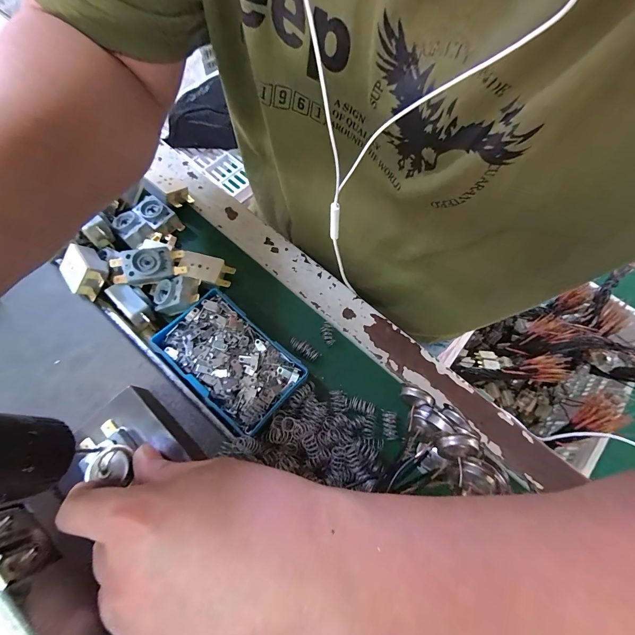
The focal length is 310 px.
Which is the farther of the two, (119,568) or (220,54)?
(220,54)

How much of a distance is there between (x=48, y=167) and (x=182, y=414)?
16.7 cm

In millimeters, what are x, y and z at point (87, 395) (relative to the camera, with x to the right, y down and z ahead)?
(-170, 58, 229)

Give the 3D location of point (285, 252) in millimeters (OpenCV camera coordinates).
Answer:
(-32, -66, 316)

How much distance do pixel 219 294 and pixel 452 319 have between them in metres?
0.222

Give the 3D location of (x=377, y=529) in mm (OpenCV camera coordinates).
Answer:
(23, 81, 117)

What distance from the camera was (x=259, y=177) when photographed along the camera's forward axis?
368 millimetres

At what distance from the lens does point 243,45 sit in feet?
0.747

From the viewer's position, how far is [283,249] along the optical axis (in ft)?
1.040

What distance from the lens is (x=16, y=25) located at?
183 mm

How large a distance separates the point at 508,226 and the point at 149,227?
0.301 metres

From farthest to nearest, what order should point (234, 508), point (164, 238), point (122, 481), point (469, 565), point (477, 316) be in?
point (164, 238) > point (477, 316) > point (122, 481) > point (234, 508) > point (469, 565)

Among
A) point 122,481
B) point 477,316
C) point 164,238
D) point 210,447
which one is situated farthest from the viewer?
point 164,238

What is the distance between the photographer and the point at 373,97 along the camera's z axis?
188mm

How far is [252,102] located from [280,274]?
15.3 centimetres

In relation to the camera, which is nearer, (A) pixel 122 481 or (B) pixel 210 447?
(A) pixel 122 481

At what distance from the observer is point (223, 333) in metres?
0.265

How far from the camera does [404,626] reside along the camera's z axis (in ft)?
0.333

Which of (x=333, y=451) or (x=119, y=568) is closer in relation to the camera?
(x=119, y=568)

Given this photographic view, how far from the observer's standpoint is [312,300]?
29.8 centimetres

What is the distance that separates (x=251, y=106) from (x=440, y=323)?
0.272 m

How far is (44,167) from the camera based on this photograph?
5.33 inches

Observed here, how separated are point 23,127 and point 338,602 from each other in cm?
22.9
